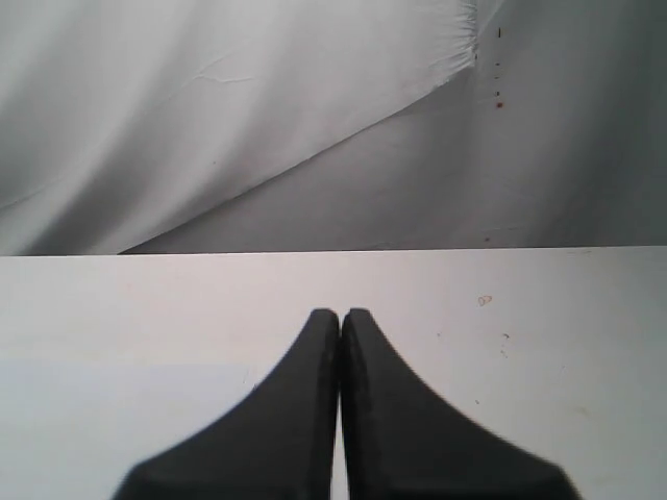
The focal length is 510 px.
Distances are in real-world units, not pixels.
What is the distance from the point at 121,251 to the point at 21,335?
0.498 m

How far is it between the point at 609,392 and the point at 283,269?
1.285ft

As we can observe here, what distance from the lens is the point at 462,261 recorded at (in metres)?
0.640

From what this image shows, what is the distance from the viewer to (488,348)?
476 mm

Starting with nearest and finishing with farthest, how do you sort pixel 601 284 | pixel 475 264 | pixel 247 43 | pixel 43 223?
1. pixel 601 284
2. pixel 475 264
3. pixel 247 43
4. pixel 43 223

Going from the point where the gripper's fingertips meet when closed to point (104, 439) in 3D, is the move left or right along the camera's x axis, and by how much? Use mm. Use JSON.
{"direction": "left", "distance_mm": 184}

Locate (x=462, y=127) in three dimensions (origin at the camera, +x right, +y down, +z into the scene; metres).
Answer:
(0.222, -0.174, 0.882)

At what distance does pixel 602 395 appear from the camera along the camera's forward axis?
1.339 ft

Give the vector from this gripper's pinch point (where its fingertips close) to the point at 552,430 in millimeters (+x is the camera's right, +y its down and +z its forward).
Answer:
(160, 114, 260)

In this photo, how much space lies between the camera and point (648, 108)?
830 mm

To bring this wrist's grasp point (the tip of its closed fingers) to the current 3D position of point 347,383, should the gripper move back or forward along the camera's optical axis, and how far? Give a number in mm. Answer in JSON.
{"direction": "back", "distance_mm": 23}

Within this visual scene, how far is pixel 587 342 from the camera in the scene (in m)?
0.470

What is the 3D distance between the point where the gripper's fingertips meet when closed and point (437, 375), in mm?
353

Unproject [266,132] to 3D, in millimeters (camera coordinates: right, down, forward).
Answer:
(-119, -173, 922)

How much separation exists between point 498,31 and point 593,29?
0.465 ft

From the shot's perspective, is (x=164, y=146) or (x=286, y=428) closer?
(x=286, y=428)

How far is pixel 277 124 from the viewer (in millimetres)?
913

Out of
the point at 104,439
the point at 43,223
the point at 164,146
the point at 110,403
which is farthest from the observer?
the point at 43,223

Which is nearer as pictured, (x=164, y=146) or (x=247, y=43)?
(x=247, y=43)

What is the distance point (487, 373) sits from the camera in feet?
1.459

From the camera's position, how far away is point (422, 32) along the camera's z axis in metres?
0.824

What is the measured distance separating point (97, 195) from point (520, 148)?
31.31 inches

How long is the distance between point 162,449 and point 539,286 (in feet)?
1.344

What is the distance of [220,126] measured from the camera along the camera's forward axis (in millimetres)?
927

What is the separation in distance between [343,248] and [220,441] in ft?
3.107

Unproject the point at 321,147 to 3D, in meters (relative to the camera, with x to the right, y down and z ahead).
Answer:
(-0.020, -0.146, 0.921)

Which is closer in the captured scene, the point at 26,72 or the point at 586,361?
the point at 586,361
